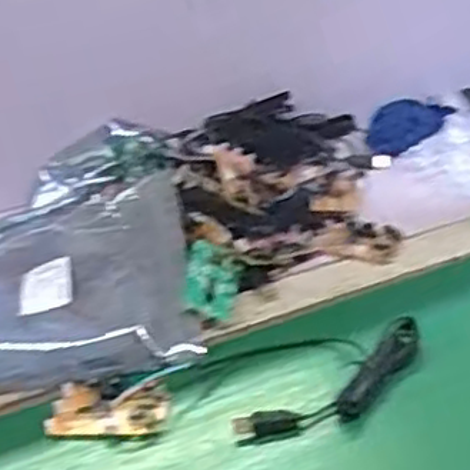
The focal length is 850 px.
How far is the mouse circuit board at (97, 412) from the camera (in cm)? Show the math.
Edges: (47, 419), (169, 414)
Physical span ≈ 8.6 cm
Apparent span = √((169 − 47)² + (419 − 414)²) = 122 px
Depth = focal length × physical span / apparent span = 850 × 8.6 / 122 = 59.9 cm
